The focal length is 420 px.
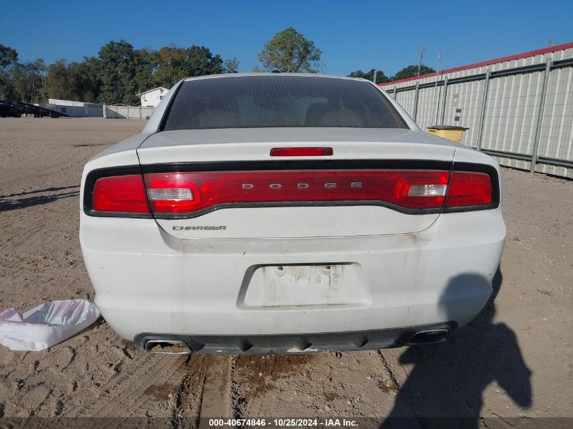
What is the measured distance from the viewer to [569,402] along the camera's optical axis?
7.11ft

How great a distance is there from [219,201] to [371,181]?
2.10 feet

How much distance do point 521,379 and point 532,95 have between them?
9.43 metres

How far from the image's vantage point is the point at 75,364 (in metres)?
2.45

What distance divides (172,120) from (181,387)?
147 cm

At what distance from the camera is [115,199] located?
1769 millimetres

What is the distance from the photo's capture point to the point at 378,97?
287 centimetres

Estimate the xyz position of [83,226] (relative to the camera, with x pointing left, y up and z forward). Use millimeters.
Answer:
(886, -50, 1839)

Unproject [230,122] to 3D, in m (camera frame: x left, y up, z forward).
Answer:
(0.32, 0.53, 2.41)

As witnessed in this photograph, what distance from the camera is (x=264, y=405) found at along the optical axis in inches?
83.4

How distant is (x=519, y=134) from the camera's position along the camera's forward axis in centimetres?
1033

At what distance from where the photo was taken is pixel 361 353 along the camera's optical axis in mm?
2598

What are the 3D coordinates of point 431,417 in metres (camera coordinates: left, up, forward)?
(-0.70, -0.98, 2.03)

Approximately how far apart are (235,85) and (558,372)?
8.67ft

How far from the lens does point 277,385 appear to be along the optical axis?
2.27 m

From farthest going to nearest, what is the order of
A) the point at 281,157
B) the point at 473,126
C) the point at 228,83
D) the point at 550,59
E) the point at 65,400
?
the point at 473,126
the point at 550,59
the point at 228,83
the point at 65,400
the point at 281,157

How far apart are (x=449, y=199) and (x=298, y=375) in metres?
1.27

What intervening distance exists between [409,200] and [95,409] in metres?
1.82

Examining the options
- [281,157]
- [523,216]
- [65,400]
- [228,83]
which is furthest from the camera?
[523,216]

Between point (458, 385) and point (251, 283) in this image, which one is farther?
point (458, 385)

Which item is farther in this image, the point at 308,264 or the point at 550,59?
the point at 550,59

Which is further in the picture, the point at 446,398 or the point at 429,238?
the point at 446,398

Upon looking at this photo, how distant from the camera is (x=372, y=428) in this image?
1.97 metres
